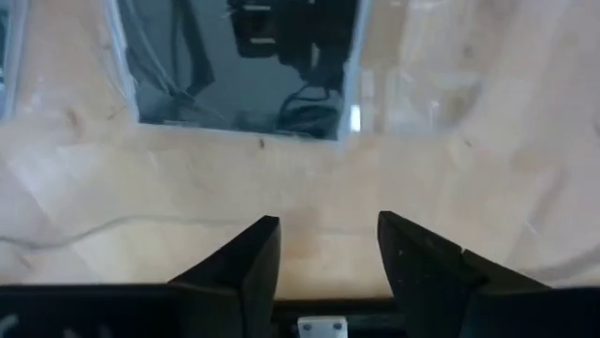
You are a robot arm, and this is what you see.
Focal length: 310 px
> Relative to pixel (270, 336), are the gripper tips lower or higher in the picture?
Higher.
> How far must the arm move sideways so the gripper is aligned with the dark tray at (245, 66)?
4.5 cm to the left.
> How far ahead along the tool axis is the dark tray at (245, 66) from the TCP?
Around 9.6 cm.
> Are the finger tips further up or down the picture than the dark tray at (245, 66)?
Down.
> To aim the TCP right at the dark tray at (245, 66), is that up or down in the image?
Up.
